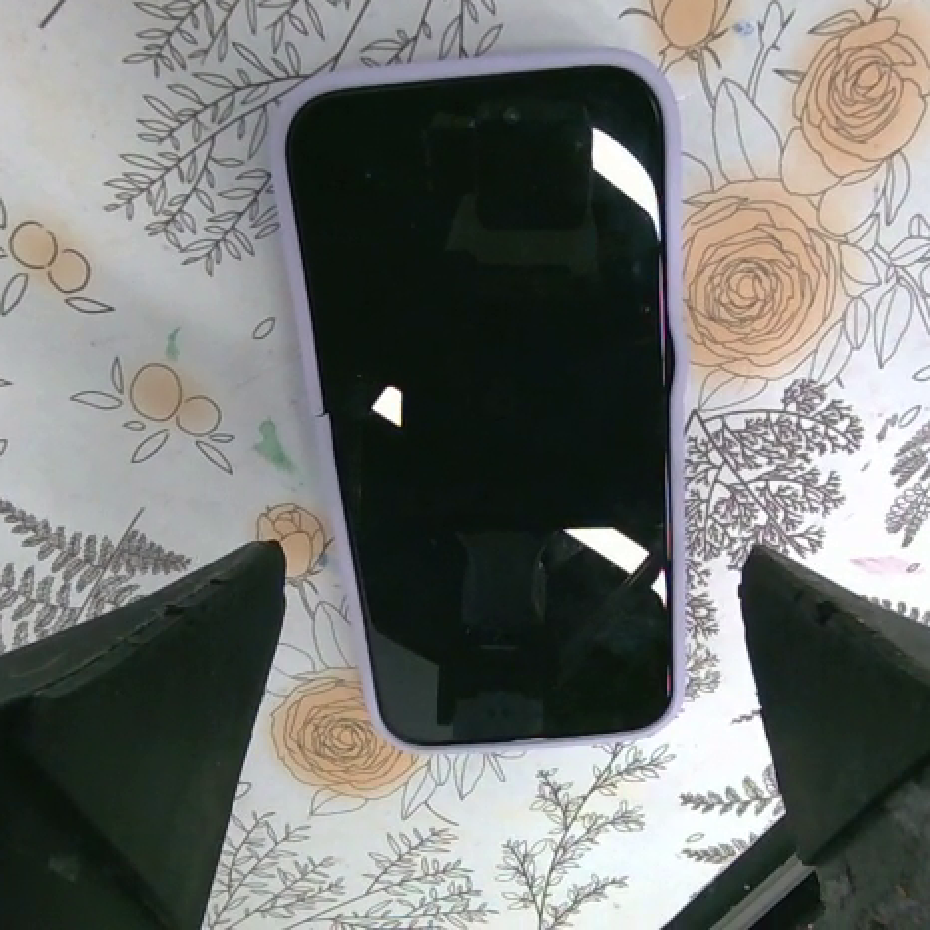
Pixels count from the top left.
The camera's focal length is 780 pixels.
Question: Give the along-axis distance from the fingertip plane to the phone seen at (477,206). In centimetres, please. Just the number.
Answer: 4.8

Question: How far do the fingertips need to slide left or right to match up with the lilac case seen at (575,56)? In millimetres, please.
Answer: right: 12

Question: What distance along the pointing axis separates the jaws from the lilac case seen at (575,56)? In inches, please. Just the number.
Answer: 2.4

